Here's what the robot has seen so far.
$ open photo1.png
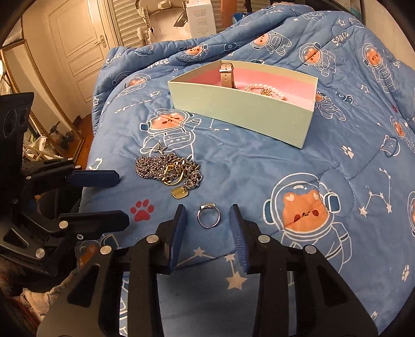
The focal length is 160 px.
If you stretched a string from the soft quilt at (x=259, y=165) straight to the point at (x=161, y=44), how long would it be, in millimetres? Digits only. 463
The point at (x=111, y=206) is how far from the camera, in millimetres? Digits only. 130
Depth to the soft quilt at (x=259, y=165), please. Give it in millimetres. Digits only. 147
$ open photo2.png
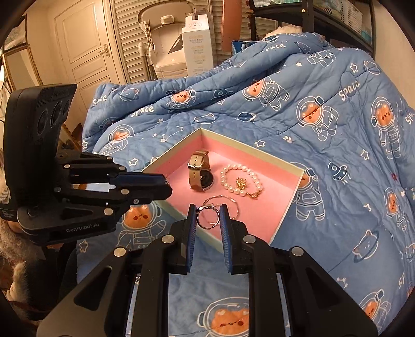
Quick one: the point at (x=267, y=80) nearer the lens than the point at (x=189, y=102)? Yes
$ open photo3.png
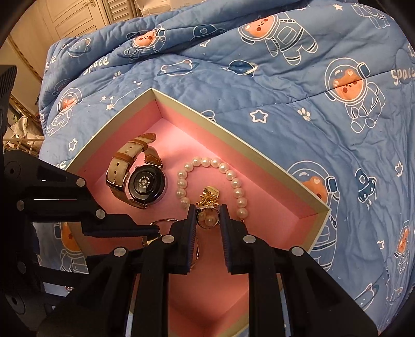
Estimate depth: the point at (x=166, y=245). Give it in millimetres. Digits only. 73
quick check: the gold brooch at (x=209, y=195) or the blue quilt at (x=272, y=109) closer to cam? gold brooch
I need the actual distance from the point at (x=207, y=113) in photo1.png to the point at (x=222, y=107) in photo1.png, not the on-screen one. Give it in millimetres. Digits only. 28
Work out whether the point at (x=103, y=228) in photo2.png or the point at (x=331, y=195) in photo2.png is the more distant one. point at (x=331, y=195) in photo2.png
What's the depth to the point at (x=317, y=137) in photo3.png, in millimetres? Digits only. 165
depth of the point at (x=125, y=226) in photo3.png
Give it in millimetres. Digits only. 96
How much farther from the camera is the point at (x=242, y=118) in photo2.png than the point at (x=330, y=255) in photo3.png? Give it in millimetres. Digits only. 279
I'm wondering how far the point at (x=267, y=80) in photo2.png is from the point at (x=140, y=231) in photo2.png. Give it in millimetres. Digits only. 390
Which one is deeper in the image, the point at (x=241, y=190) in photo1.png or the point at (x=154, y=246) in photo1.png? point at (x=241, y=190) in photo1.png
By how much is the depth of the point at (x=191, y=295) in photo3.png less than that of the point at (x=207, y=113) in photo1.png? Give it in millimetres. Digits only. 98
